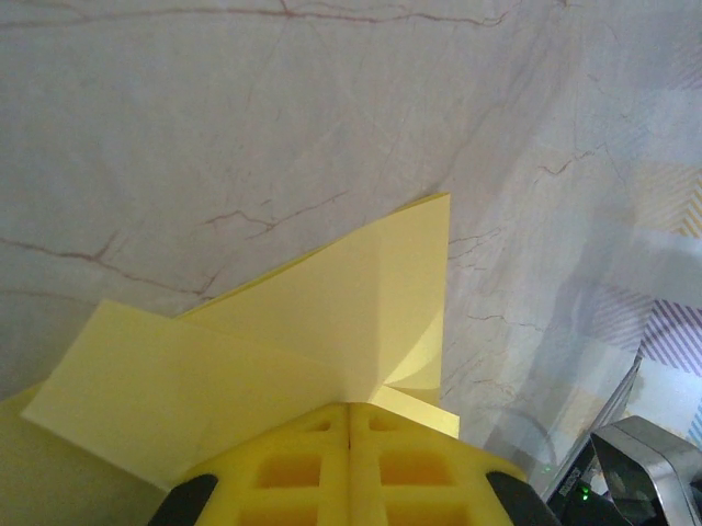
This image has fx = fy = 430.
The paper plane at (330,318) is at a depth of 3 in.
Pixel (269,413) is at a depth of 3 in.
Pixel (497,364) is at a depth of 6 in.
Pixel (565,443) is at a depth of 13 in.
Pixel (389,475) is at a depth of 3 in.
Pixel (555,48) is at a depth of 5 in.
